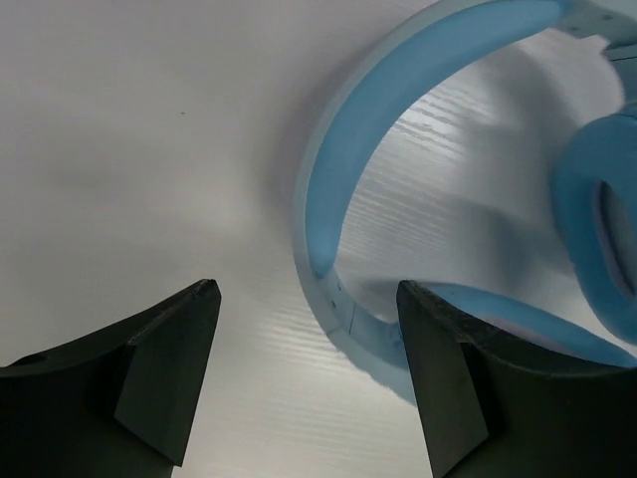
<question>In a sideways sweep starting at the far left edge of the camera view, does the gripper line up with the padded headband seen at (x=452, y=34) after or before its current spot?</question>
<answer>after</answer>
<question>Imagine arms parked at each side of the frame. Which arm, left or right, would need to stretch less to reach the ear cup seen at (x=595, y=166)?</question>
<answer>right</answer>
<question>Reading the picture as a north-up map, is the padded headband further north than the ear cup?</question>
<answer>yes</answer>
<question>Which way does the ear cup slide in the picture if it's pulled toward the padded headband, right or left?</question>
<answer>left</answer>
